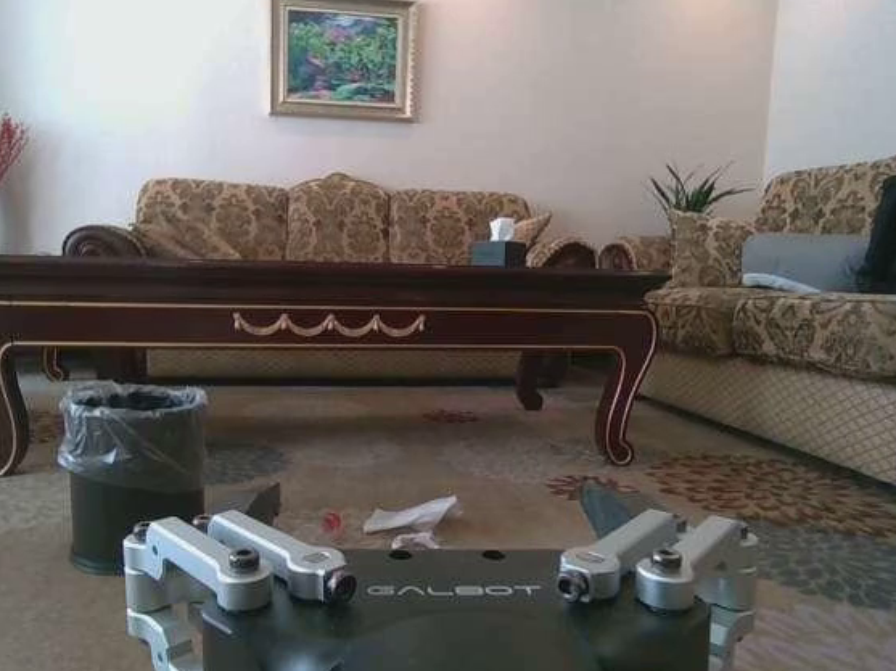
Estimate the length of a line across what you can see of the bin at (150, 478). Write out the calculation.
True size ≈ 20.6 cm
Edges: (67, 476), (202, 480)
Size in the image = √((202 − 67)² + (480 − 476)²) = 135 px
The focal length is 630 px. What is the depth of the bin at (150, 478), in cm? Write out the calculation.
Depth = focal length × true size ÷ size in the image = 630 × 20.6 ÷ 135 = 96.1 cm
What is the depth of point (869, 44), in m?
3.11
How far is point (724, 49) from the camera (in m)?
3.70
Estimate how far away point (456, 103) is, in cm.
353.5
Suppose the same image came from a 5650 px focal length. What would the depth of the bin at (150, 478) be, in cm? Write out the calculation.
Depth = focal length × true size ÷ size in the image = 5650 × 20.6 ÷ 135 = 862.1 cm
